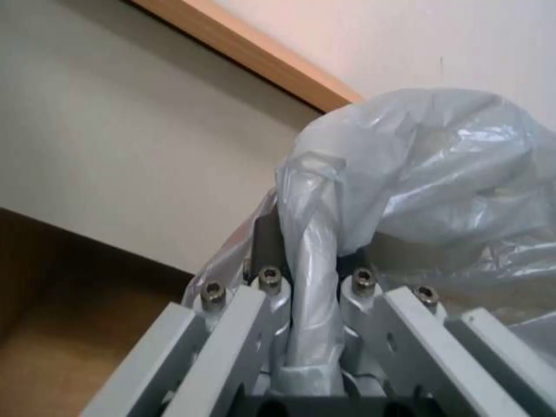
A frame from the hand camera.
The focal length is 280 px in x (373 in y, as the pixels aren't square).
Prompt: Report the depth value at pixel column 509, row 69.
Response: 521 mm

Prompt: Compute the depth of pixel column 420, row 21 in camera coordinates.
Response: 486 mm

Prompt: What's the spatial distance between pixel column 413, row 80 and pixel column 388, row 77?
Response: 49 mm

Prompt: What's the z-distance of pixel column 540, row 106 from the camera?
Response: 546 mm

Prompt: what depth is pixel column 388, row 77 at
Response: 506 mm

